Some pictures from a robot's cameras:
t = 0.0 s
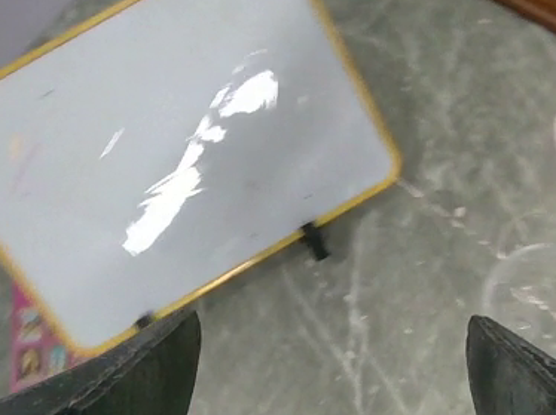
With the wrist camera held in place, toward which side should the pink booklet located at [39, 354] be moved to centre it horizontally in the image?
right
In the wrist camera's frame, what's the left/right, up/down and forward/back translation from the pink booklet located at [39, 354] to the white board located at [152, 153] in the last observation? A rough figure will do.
117 millimeters right, 161 millimeters up, 63 millimeters back
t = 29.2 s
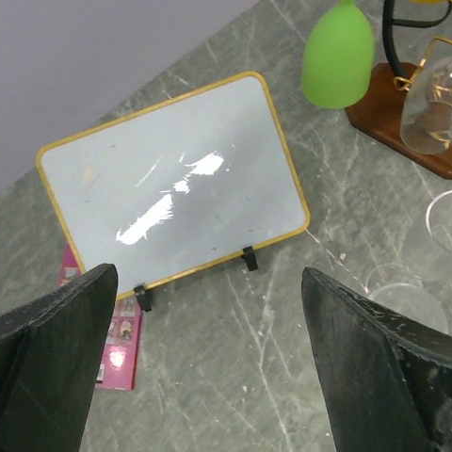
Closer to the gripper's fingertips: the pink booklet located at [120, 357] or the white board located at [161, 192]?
the white board
